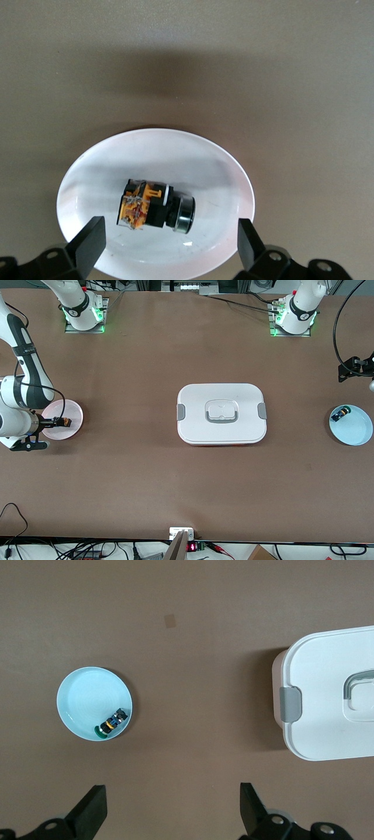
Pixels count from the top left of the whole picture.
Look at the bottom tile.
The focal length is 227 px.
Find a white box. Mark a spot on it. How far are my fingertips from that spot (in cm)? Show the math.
Where the fingertips would meet: at (174, 787), depth ≈ 16.4 cm
White box: at (326, 700), depth ≈ 40.6 cm
Forward = object depth - fingertip depth = 40.6 - 16.4 = 24.2 cm
Right of the fingertips ≈ 26.0 cm
Down from the fingertips ≈ -6.5 cm
Total distance = √(forward² + right² + down²) = √(24.2² + 26.0² + (-6.5)²) = 36.1 cm
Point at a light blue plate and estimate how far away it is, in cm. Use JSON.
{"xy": [82, 696], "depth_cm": 56.4}
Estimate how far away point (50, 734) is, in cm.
58.5
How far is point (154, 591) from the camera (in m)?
0.52
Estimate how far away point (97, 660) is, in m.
0.55
